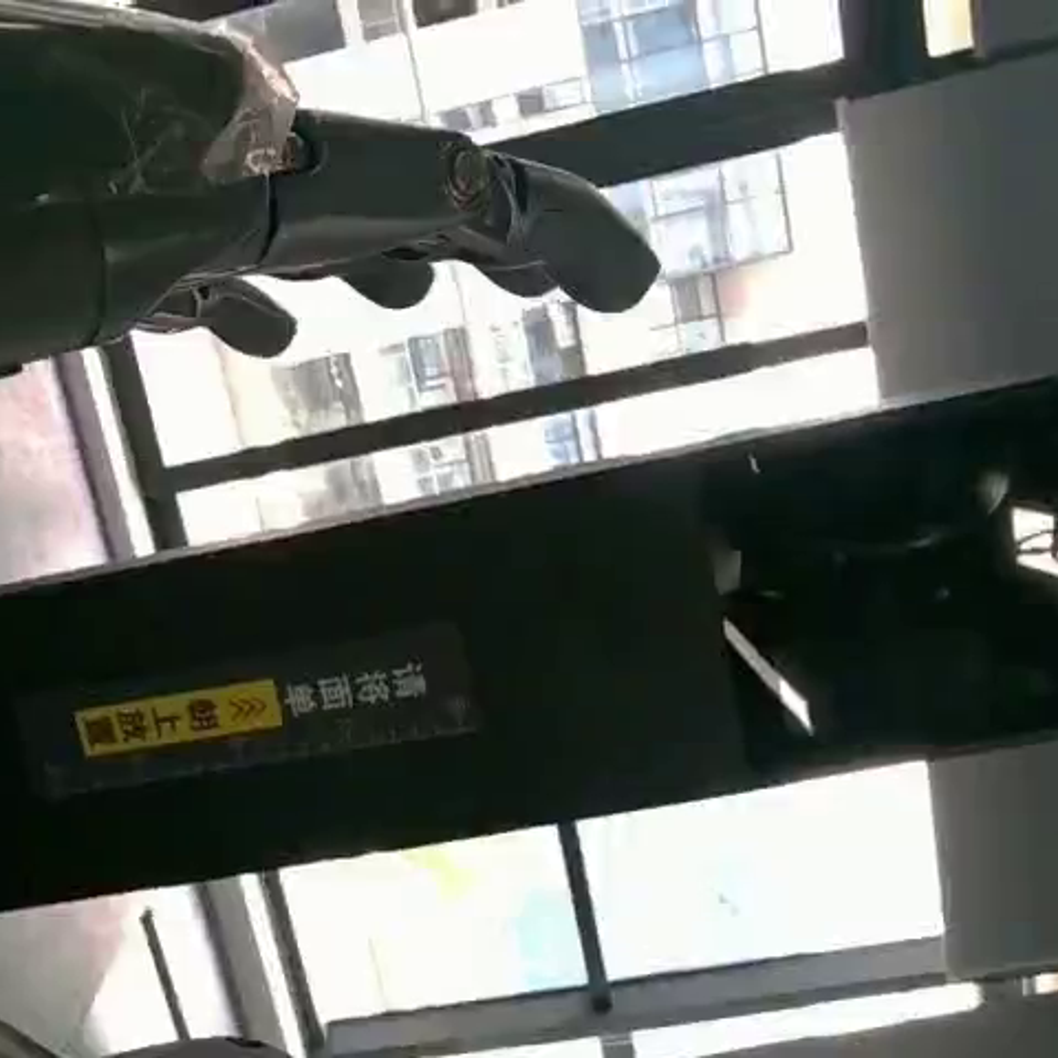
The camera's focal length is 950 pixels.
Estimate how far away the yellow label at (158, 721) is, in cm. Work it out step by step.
True span ≈ 9.0 cm
Edge pixels: (80, 735), (278, 702)
Span in the image = √((278 − 80)² + (735 − 702)²) = 201 px
Depth = focal length × true span ÷ span in the image = 950 × 9.0 ÷ 201 = 42.5 cm
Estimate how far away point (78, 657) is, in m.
0.41
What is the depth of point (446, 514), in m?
0.38
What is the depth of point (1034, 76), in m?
1.78
